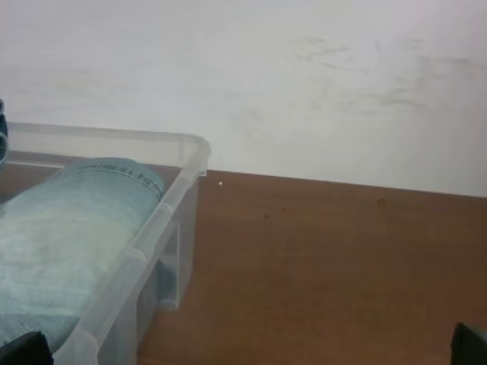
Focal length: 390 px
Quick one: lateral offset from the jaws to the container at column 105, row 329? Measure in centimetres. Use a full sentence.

The lateral offset of the container at column 105, row 329 from the gripper fingertips is 5 cm left.

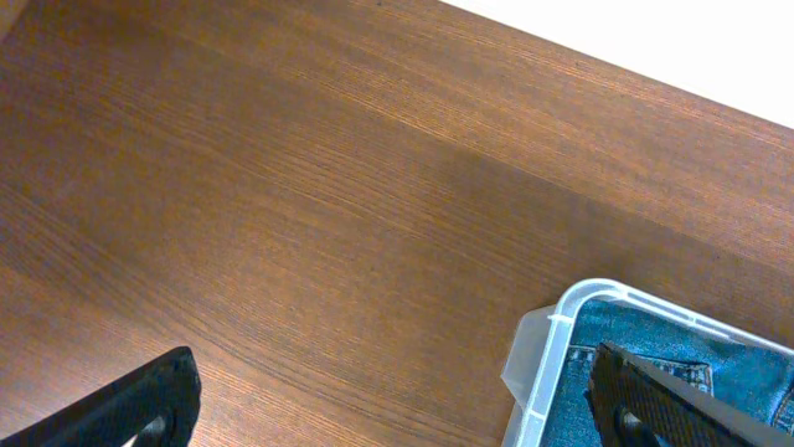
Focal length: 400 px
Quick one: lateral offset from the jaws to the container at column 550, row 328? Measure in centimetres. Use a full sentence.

The lateral offset of the container at column 550, row 328 from the gripper fingertips is 9 cm right.

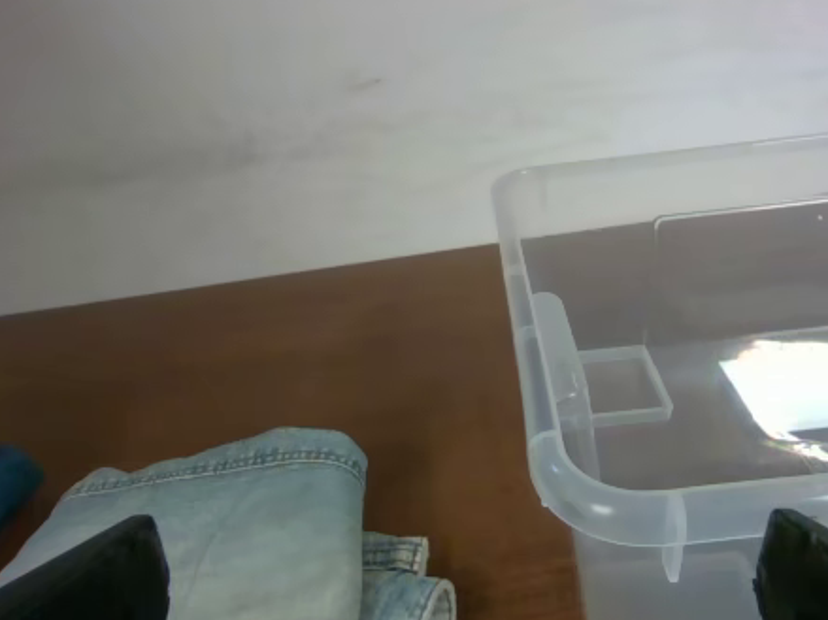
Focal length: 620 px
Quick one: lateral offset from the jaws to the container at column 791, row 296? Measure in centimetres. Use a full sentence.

The lateral offset of the container at column 791, row 296 from the gripper fingertips is 21 cm right.

